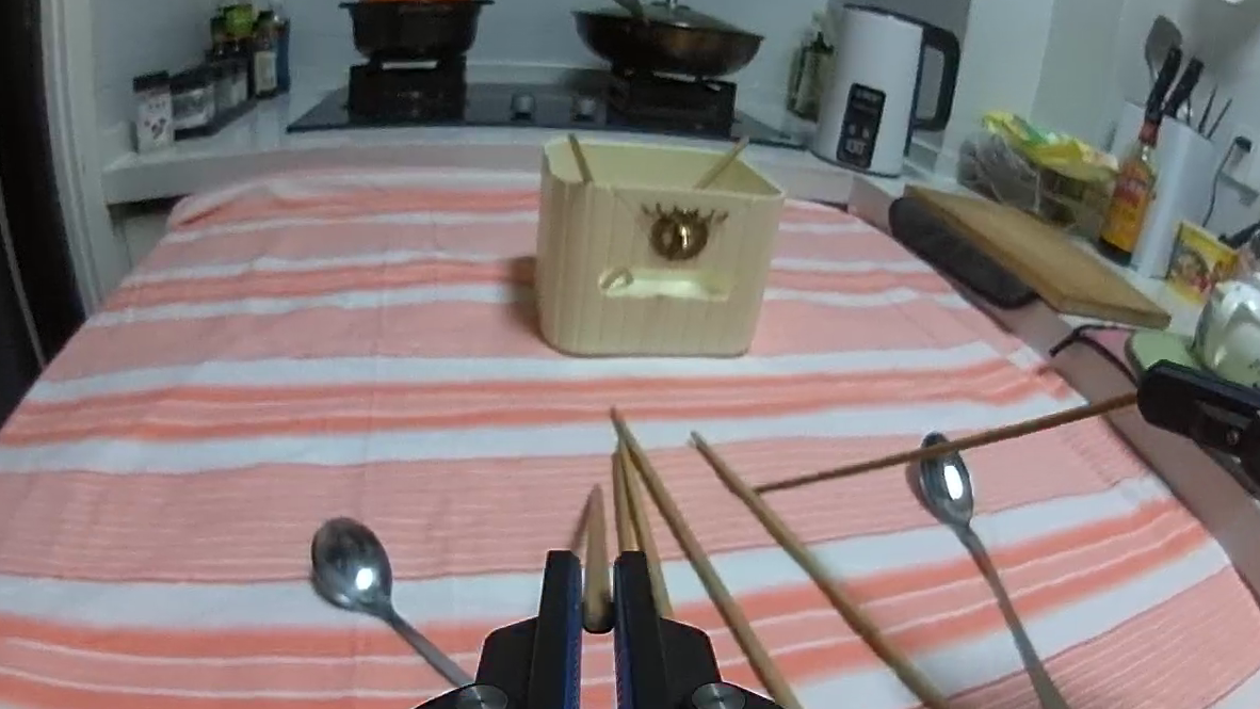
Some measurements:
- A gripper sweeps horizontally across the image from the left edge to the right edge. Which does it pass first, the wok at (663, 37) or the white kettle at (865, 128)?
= the wok
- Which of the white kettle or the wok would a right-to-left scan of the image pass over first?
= the white kettle
